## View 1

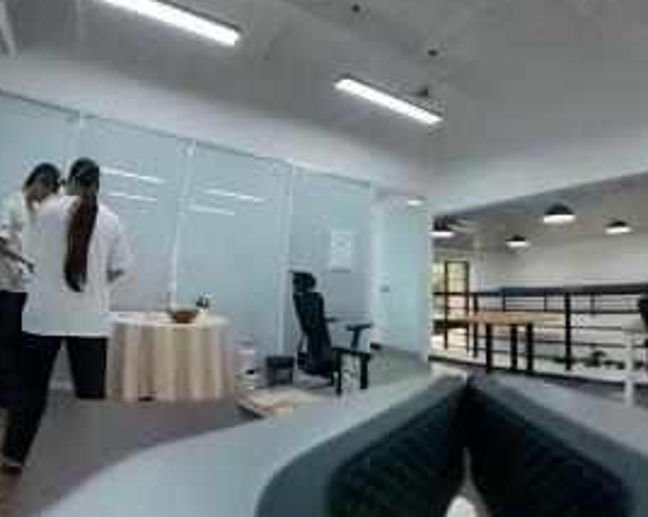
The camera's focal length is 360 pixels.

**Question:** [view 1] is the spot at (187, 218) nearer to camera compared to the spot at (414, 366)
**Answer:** Yes

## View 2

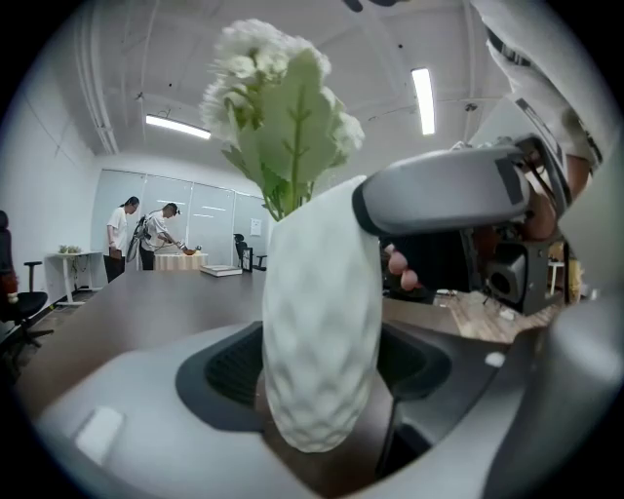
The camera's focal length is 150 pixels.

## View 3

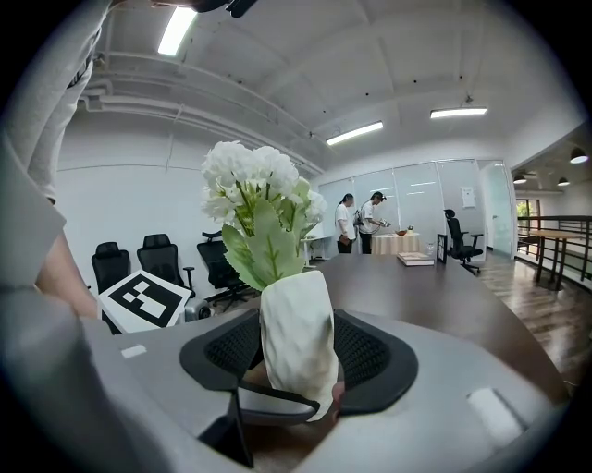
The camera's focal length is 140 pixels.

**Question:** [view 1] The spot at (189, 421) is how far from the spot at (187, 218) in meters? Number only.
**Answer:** 2.99

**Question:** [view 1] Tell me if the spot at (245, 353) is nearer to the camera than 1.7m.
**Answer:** No

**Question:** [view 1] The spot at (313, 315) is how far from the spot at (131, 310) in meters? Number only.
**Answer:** 1.62

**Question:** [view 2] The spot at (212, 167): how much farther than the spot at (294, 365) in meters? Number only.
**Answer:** 2.83

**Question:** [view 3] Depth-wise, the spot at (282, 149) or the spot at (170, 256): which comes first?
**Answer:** spot at (170, 256)

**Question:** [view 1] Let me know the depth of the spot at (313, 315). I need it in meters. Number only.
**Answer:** 3.03

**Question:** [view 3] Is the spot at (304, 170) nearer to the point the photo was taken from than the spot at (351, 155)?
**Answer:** No

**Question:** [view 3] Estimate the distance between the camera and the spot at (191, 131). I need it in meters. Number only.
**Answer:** 1.63

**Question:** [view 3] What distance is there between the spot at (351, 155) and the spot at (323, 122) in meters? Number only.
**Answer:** 1.23

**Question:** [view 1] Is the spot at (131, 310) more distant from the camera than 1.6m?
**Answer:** Yes

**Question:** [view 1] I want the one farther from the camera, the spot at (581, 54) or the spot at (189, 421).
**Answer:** spot at (581, 54)

